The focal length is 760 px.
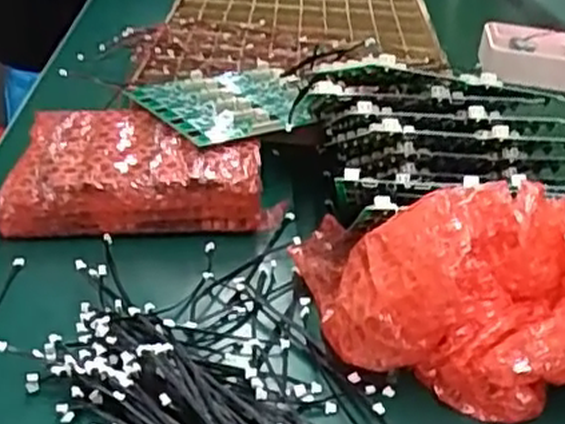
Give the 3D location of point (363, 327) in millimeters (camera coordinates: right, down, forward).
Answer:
(43, 60, 396)

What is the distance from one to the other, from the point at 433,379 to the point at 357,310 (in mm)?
58

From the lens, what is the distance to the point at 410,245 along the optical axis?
1.218 ft

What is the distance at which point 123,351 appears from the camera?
0.41 m

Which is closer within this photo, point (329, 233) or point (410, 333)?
point (410, 333)

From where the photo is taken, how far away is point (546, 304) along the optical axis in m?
0.40

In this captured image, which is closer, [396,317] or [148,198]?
[396,317]

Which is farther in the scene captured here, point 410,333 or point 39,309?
point 39,309

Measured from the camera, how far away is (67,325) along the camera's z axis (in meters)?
0.43

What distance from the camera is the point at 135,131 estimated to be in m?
0.56

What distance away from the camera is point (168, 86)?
0.62 m

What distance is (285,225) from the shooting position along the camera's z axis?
0.55m

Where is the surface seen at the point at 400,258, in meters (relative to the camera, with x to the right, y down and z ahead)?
(0.059, 0.023, 0.378)

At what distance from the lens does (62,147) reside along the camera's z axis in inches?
21.36

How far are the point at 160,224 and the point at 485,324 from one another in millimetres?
235

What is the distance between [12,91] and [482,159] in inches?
49.65

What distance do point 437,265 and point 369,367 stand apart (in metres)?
0.07

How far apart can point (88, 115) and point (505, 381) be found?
0.37m

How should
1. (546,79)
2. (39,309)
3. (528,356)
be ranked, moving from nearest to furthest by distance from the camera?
(528,356)
(39,309)
(546,79)

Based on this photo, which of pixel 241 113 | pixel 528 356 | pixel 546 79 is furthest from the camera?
pixel 546 79

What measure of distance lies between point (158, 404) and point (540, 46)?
2.210 feet

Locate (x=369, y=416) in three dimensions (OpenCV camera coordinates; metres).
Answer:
(0.046, 0.108, 0.395)

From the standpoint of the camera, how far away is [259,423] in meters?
0.38
